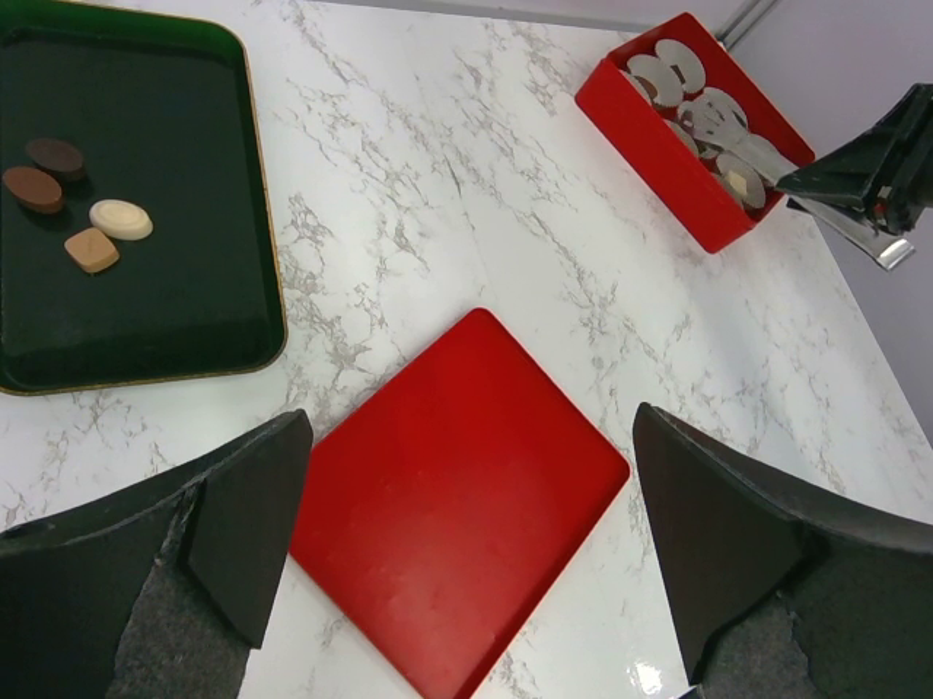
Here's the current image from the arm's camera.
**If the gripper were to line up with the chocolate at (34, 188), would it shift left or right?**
left

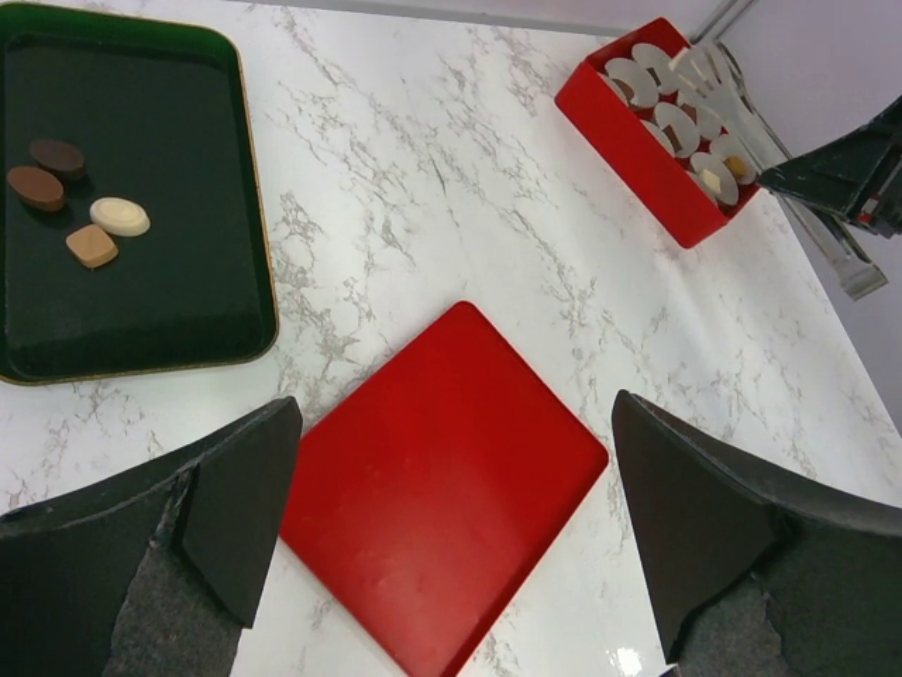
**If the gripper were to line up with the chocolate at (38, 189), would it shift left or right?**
left

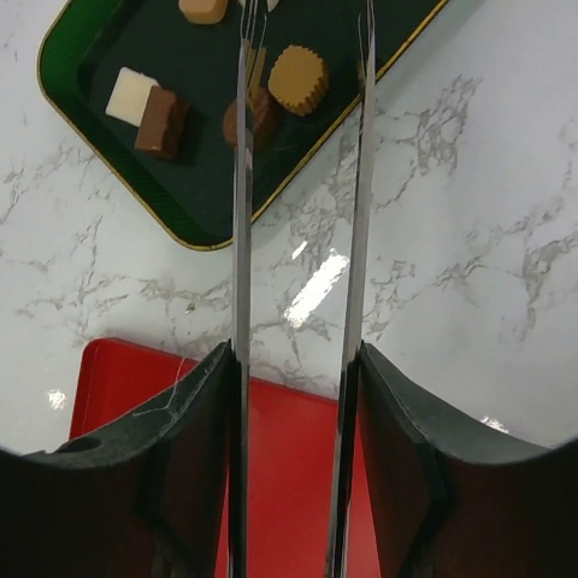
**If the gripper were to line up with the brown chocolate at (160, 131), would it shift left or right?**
left

